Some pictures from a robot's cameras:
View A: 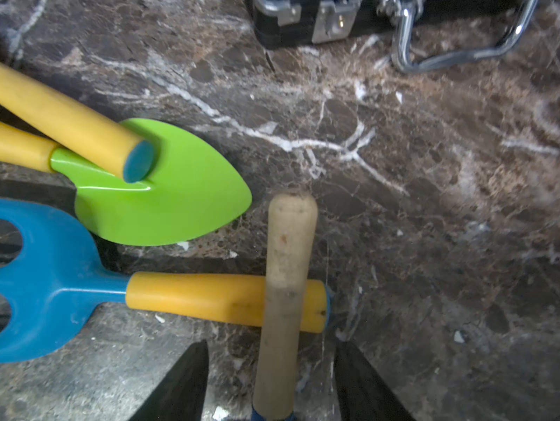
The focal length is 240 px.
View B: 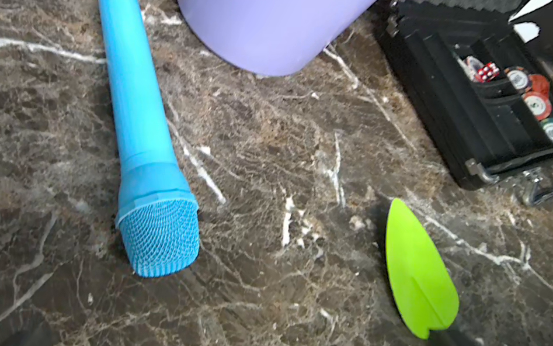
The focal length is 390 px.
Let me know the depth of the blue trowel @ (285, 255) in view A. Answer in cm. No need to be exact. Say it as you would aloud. ten centimetres
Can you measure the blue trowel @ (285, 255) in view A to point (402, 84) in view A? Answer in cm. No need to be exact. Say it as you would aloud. sixteen centimetres
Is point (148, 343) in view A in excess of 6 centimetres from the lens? yes
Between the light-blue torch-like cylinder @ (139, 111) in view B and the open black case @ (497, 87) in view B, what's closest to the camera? the light-blue torch-like cylinder
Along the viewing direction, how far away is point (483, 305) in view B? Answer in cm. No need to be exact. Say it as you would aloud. thirty-nine centimetres
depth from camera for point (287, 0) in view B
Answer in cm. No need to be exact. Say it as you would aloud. twenty-seven centimetres
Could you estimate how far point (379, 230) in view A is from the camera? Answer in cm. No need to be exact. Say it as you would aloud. sixteen centimetres
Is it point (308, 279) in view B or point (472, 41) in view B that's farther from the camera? point (472, 41) in view B
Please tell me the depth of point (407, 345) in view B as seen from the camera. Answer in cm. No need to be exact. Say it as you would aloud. thirty-three centimetres
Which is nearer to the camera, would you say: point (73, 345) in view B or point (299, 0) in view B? point (73, 345) in view B
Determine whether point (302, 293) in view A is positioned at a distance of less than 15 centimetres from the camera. yes
